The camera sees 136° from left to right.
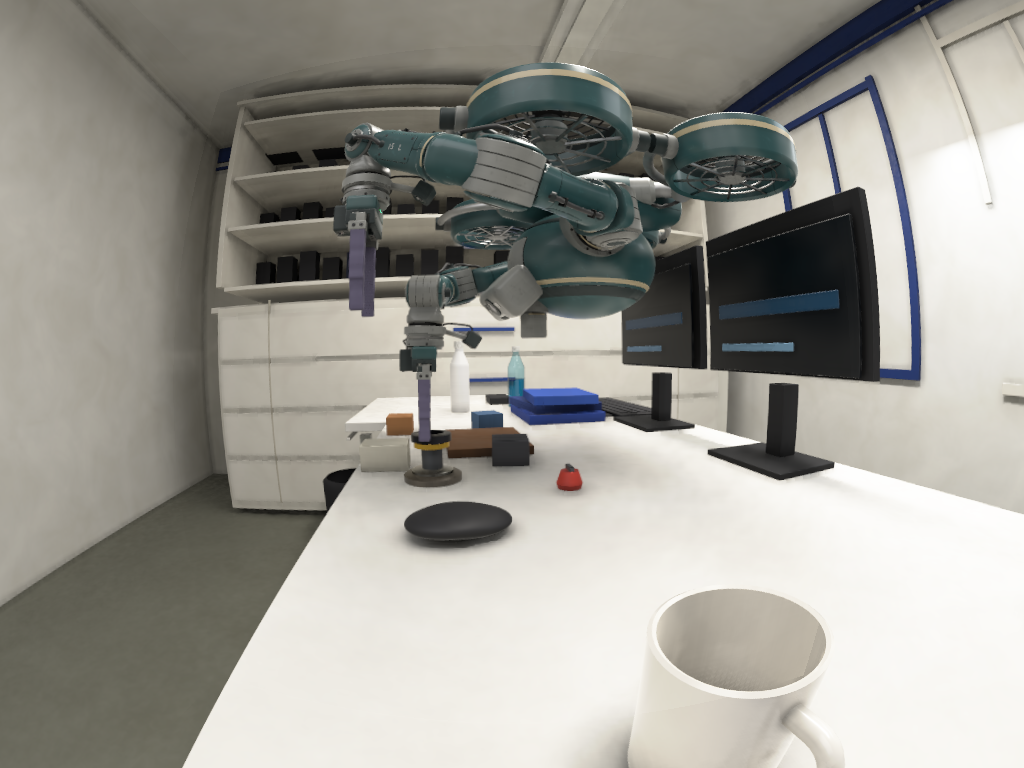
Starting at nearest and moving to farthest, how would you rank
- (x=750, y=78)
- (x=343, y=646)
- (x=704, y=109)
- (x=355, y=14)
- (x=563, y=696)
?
(x=563, y=696) < (x=343, y=646) < (x=355, y=14) < (x=750, y=78) < (x=704, y=109)

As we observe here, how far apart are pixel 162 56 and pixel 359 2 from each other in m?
1.368

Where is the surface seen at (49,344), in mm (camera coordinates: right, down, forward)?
(-2326, -199, 1258)

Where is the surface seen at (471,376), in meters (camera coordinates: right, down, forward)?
(-0.236, -0.044, 2.508)

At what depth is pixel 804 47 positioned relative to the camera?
1.684 meters

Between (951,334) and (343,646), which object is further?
(951,334)

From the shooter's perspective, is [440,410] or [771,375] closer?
[440,410]

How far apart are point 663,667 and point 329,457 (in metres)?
2.559

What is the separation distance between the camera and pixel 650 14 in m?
1.745

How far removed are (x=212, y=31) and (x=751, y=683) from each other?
125.93 inches

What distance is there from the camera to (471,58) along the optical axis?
2270mm

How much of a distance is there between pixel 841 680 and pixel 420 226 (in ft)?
9.469

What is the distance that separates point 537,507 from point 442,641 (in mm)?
310

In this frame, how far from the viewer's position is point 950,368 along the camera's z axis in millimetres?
1277

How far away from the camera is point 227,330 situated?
2.217 metres

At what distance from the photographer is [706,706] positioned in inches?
4.49

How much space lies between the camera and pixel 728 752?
108mm

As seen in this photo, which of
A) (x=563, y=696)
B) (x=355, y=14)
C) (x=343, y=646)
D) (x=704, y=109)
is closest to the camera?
(x=563, y=696)

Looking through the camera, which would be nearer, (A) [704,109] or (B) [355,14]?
(B) [355,14]

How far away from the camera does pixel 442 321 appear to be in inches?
27.24

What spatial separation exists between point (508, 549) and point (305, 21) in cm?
283.0

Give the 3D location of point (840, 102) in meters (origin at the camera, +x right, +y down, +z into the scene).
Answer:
(1.939, -1.661, 1.628)

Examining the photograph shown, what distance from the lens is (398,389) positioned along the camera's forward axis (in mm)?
2437
